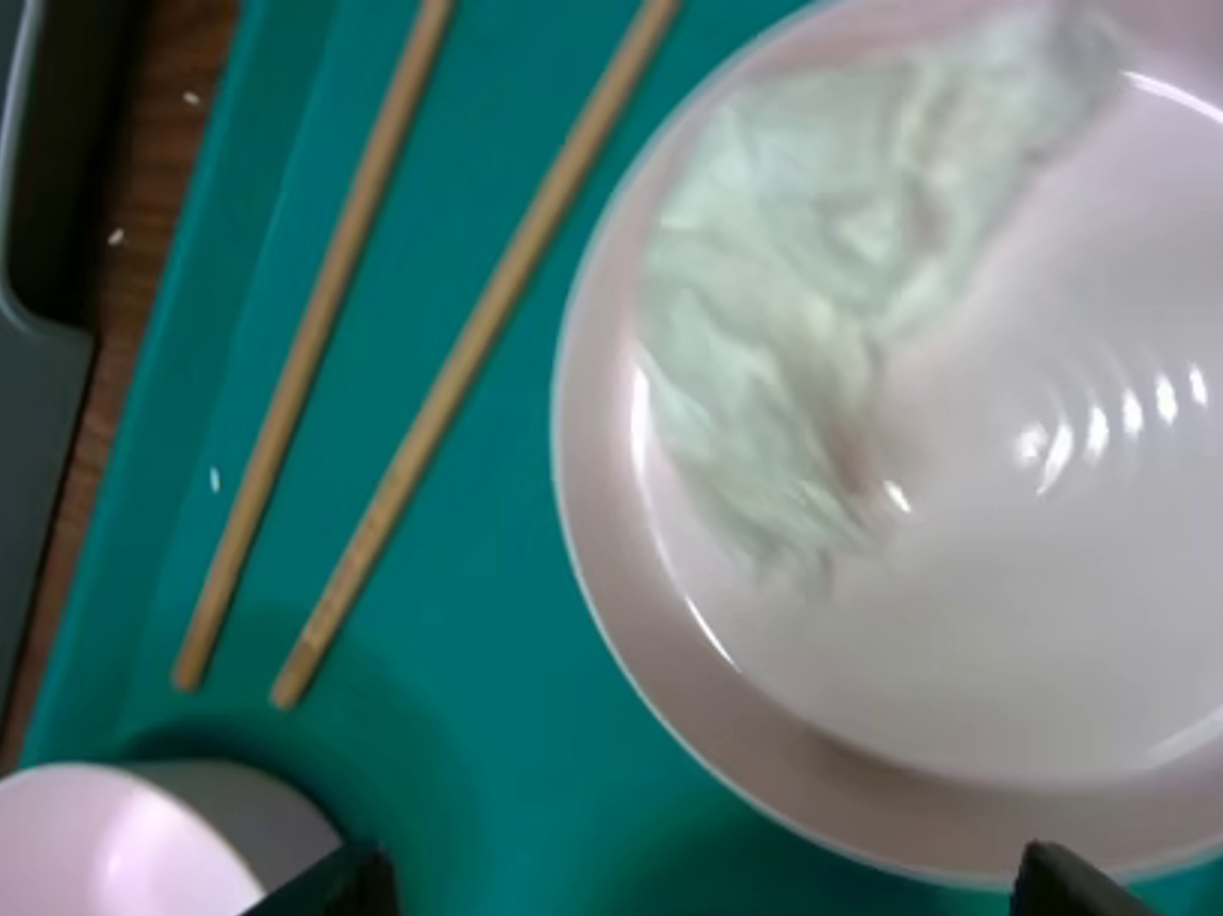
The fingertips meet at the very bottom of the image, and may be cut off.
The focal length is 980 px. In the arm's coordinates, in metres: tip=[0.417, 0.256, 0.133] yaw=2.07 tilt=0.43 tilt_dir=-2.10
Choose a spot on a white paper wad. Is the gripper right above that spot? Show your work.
White paper wad: pixel (815, 301)
Spot straight below the gripper: (834, 655)
Gap right in the image ~ -0.005 m
Gap up in the image ~ 0.079 m
Image right, in the arm's axes = (cos(yaw), sin(yaw)) = (cos(2.07), sin(2.07)) = (-0.479, 0.878)
Image up, in the arm's axes = (-sin(yaw), cos(yaw)) = (-0.878, -0.479)
Move = gap right * image right + gap up * image up = -0.005 * (-0.479, 0.878) + 0.079 * (-0.878, -0.479) = (-0.067, -0.042) m
New position = tip + move = (0.417, 0.256) + (-0.067, -0.042) = (0.350, 0.214) m
Distance to move = sqrt((-0.067)**2 + (-0.042)**2) = 0.079 m
Lined up (within 0.02 m)? 0.079 >= 0.02, so no
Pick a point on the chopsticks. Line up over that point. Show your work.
Chopsticks: pixel (470, 364)
Spot straight below the gripper: (834, 655)
Gap right in the image ~ -0.091 m
Gap up in the image ~ 0.068 m
Image right, in the arm's axes = (cos(yaw), sin(yaw)) = (cos(2.07), sin(2.07)) = (-0.479, 0.878)
Image up, in the arm's axes = (-sin(yaw), cos(yaw)) = (-0.878, -0.479)
Move = gap right * image right + gap up * image up = -0.091 * (-0.479, 0.878) + 0.068 * (-0.878, -0.479) = (-0.016, -0.112) m
New position = tip + move = (0.417, 0.256) + (-0.016, -0.112) = (0.401, 0.144) m
Distance to move = sqrt((-0.016)**2 + (-0.112)**2) = 0.113 m
Already lined up (within 0.02 m)? 0.113 >= 0.02, so no
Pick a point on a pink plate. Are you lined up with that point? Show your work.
Pink plate: pixel (1191, 572)
Spot straight below the gripper: (834, 655)
Gap right in the image ~ 0.073 m
Gap up in the image ~ 0.022 m
Image right, in the arm's axes = (cos(yaw), sin(yaw)) = (cos(2.07), sin(2.07)) = (-0.479, 0.878)
Image up, in the arm's axes = (-sin(yaw), cos(yaw)) = (-0.878, -0.479)
Move = gap right * image right + gap up * image up = 0.073 * (-0.479, 0.878) + 0.022 * (-0.878, -0.479) = (-0.054, 0.054) m
New position = tip + move = (0.417, 0.256) + (-0.054, 0.054) = (0.363, 0.310) m
Distance to move = sqrt((-0.054)**2 + 0.054**2) = 0.076 m
Lined up (within 0.02 m)? 0.076 >= 0.02, so no
